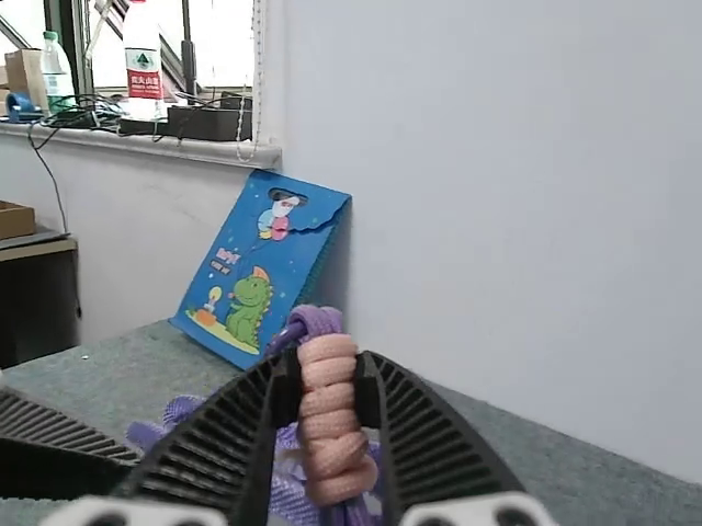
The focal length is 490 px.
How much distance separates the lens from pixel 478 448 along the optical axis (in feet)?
0.286

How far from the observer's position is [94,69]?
4.773 ft

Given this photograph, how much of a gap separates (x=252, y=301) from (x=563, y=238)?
1.292 ft

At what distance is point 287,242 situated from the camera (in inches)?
26.46

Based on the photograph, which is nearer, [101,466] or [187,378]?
[101,466]

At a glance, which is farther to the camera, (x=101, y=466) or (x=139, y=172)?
(x=139, y=172)

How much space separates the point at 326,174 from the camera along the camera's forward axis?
2.230 feet

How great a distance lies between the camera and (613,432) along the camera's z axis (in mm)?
513

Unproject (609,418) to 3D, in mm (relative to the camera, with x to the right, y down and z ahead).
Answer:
(255, 160, 513)

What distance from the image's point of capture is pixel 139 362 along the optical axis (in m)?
0.646

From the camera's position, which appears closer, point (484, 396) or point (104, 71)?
point (484, 396)

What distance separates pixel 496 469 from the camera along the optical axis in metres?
0.082

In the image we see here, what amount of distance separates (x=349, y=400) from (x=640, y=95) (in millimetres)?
446

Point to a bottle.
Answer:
(142, 60)

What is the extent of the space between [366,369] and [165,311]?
100.6 cm

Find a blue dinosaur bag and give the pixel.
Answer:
(260, 281)

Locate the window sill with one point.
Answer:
[166, 141]

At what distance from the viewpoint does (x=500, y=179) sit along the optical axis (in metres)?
0.532

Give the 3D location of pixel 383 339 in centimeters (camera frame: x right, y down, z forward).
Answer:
(2.9, 10.3, 67.4)

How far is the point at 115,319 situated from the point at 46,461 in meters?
1.138
